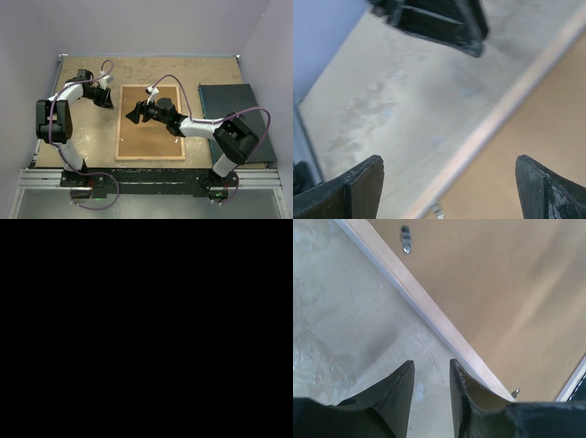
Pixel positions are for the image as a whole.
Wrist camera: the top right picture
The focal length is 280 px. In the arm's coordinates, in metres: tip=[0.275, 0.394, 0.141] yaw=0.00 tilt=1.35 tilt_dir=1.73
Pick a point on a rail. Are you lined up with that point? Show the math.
Rail: at (496, 124)
Going straight down, the gripper lands at: (532, 195)
Error right in the picture ≈ -0.024 m
Error up in the picture ≈ 0.070 m
Picture right, in the arm's axes = (cos(yaw), sin(yaw)) = (cos(0.00), sin(0.00)) = (1.000, 0.000)
Picture up, in the arm's axes = (-sin(yaw), cos(yaw)) = (0.000, 1.000)
Move = error right × picture right + error up × picture up = -0.024 × (1.000, 0.000) + 0.070 × (0.000, 1.000) = (-0.024, 0.070) m
Goal = tip + move = (0.275, 0.394) + (-0.024, 0.070) = (0.251, 0.464) m
Length of the move = √((-0.024)² + 0.070²) = 0.074 m
Lined up (within 0.02 m)? 0.074 ≥ 0.02, so no
